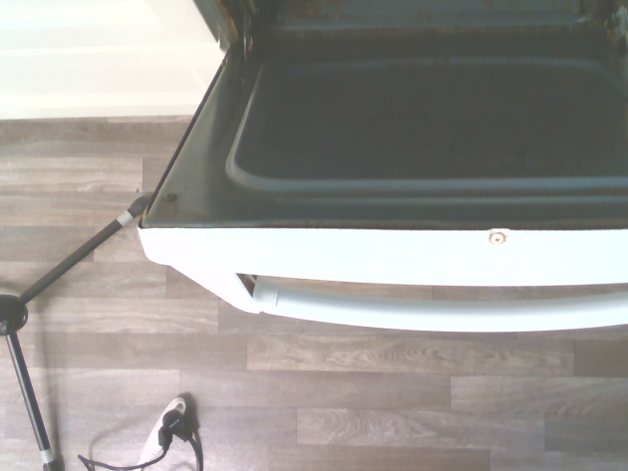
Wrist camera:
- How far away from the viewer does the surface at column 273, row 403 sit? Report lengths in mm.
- 1128 millimeters.
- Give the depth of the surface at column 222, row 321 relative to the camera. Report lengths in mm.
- 1136 millimeters.
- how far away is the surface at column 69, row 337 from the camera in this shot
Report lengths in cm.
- 115.2 centimeters.
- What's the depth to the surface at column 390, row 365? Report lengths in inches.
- 44.1 inches.
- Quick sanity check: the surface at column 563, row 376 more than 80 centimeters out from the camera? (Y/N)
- Y.
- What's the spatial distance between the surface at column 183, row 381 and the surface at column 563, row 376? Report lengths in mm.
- 695 millimeters.
